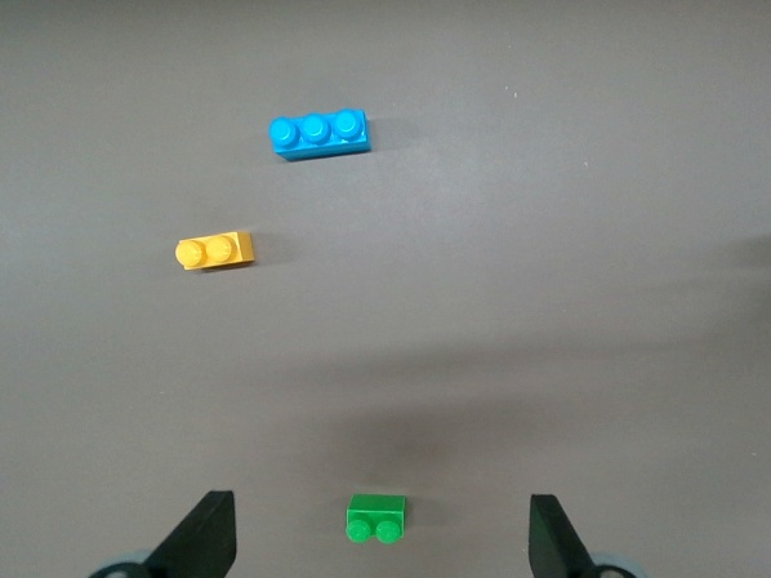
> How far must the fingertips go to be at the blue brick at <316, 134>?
40.3 centimeters away.
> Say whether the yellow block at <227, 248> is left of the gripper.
yep
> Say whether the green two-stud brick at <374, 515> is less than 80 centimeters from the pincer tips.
yep
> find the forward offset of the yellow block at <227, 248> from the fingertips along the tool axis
That'd be 34.5 centimeters.
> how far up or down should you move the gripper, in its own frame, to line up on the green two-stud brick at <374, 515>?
Go 18.8 centimeters down.
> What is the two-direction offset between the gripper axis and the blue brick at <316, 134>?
Aligning the claw with the blue brick at <316, 134> in the gripper's frame takes 8.7 centimeters left and 20.7 centimeters up.
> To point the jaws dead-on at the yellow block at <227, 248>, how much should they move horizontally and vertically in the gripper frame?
Move the gripper 18.0 centimeters left and 9.9 centimeters up.
